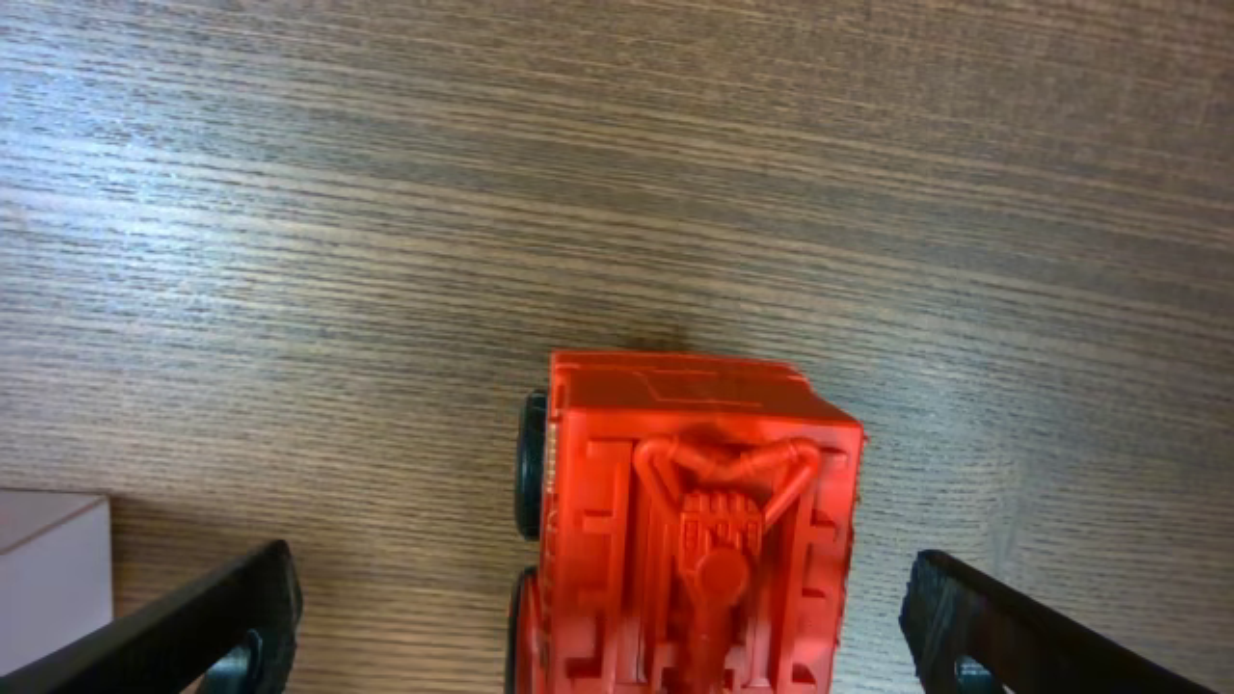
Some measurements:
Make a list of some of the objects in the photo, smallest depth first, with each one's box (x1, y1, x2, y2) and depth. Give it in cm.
- red toy truck: [505, 351, 864, 694]; 8.3 cm
- white box: [0, 490, 114, 675]; 13.3 cm

